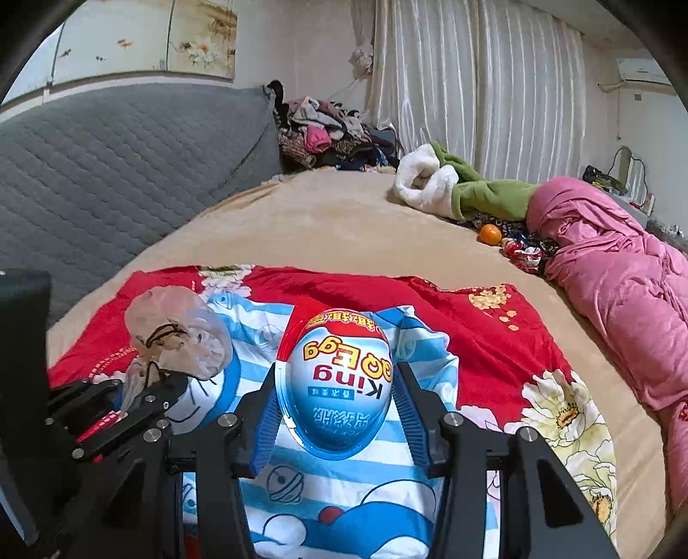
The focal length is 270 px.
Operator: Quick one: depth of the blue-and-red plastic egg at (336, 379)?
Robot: 87 mm
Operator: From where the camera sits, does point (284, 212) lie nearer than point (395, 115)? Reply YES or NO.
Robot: YES
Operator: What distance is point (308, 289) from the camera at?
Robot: 386 mm
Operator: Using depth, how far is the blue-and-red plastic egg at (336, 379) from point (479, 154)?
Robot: 2547 mm
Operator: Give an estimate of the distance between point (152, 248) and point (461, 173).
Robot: 1052 mm
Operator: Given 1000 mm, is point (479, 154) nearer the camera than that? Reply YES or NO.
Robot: NO
